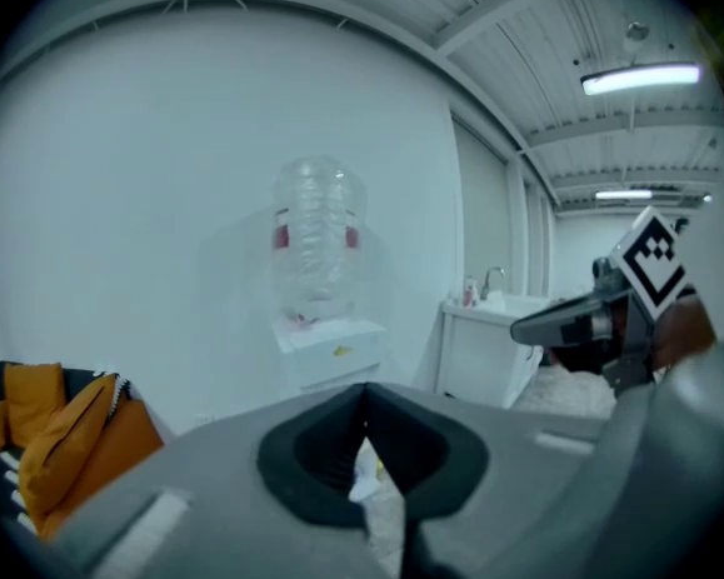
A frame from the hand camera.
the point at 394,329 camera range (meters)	1.028
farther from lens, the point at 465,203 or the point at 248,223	point at 465,203
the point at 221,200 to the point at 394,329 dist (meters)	1.019
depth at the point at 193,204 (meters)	0.531
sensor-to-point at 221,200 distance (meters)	0.585
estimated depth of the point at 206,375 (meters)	0.607
